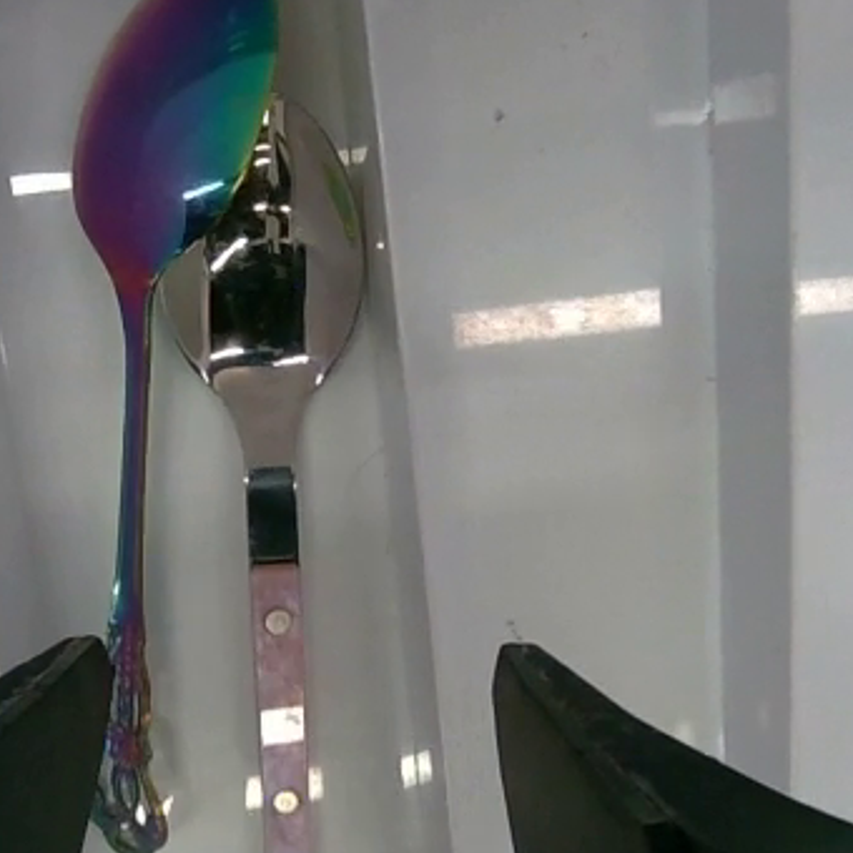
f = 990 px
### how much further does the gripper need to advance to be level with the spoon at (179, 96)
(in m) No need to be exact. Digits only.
0.09

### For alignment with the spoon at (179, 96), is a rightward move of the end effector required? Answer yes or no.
No

